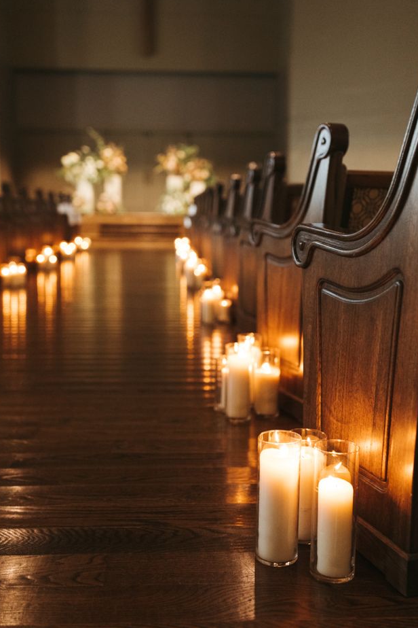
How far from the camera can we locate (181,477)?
2.26 m

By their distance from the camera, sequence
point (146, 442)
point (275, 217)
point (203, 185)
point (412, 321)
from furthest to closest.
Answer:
point (203, 185)
point (275, 217)
point (146, 442)
point (412, 321)

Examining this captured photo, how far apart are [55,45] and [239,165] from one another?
16.2ft

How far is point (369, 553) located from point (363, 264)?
0.66 meters

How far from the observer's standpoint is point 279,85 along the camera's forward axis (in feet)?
54.7

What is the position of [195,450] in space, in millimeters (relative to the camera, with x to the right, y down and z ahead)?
(-45, 460, 2511)

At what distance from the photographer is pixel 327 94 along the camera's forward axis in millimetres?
14572

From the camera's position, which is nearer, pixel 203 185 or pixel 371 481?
pixel 371 481

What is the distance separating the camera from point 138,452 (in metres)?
2.50

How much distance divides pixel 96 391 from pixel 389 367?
196 cm

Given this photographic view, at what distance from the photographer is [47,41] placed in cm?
1640

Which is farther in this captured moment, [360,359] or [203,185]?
[203,185]

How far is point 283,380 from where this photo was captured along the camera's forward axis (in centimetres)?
295

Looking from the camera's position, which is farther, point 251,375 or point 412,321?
point 251,375

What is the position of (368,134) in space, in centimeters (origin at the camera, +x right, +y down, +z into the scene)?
(293, -330, 1367)

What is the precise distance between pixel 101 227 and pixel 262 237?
12074 mm

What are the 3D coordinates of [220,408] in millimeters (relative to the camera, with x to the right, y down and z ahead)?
(47, 378, 2981)

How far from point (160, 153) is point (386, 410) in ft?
53.0

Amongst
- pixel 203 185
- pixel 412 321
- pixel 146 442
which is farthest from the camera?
pixel 203 185

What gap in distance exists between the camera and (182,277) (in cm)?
835

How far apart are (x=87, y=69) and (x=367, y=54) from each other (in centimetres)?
647

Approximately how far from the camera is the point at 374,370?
1.71m

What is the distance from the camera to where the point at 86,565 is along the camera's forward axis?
66.1 inches
